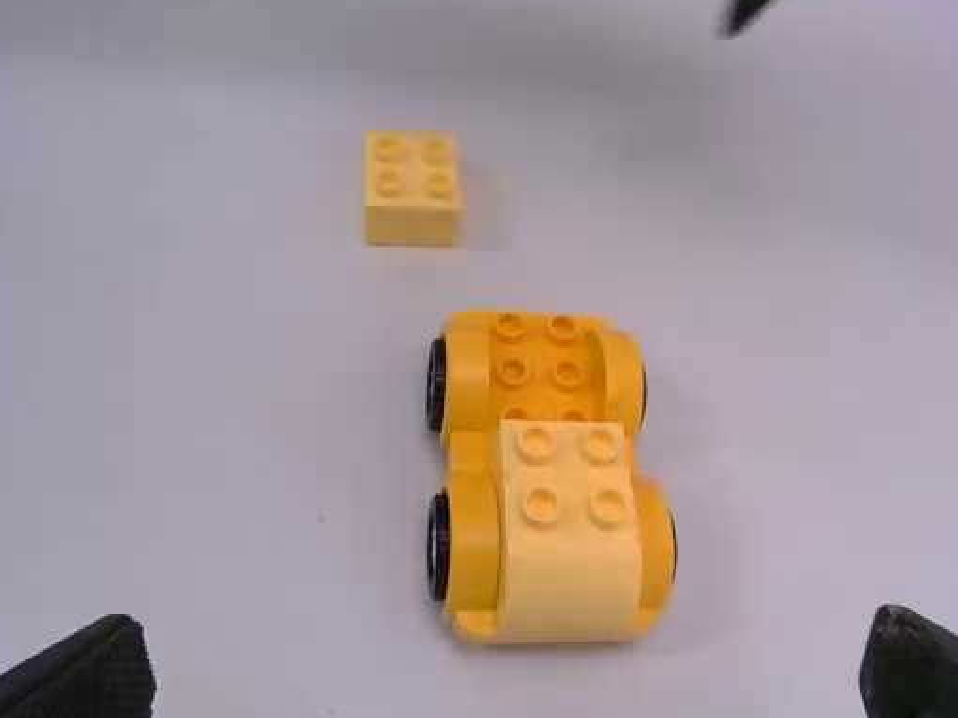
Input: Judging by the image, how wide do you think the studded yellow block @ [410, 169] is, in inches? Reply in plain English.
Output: The span of the studded yellow block @ [410, 169] from edge to edge is 1.2 in.
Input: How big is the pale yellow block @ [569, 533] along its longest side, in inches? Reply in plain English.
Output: The object referred to as the pale yellow block @ [569, 533] is roughly 2.0 in long.
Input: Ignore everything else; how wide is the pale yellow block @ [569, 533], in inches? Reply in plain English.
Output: From the image, the width of the pale yellow block @ [569, 533] is estimated at 1.2 in.
